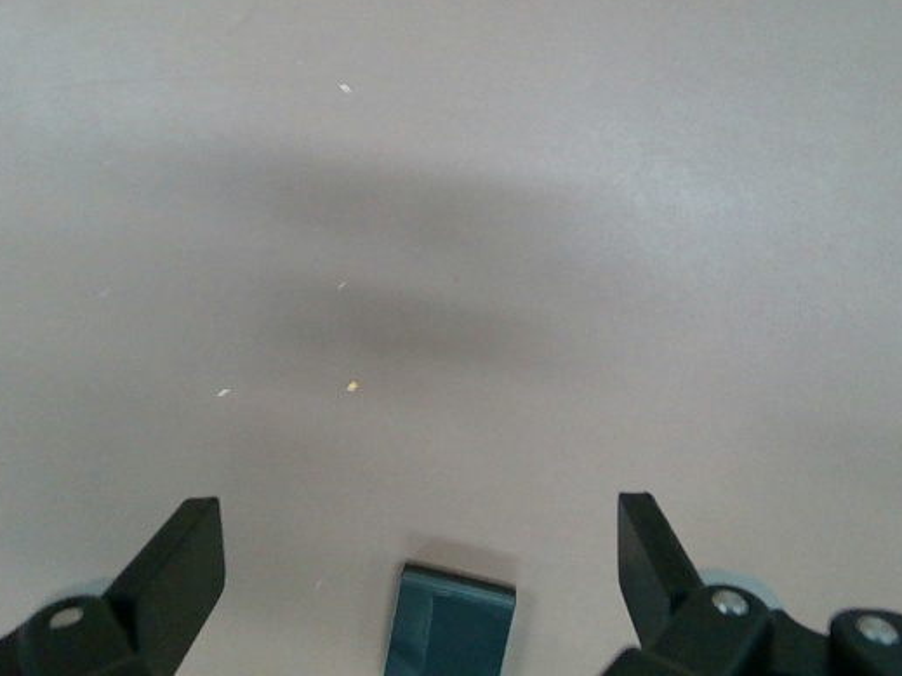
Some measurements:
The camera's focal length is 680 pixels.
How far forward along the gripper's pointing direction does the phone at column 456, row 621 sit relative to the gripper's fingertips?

22.4 centimetres

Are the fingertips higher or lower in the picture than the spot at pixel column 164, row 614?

higher

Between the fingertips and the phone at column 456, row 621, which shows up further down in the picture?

the phone at column 456, row 621

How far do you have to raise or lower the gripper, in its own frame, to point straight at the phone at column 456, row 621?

down: 18.7 centimetres

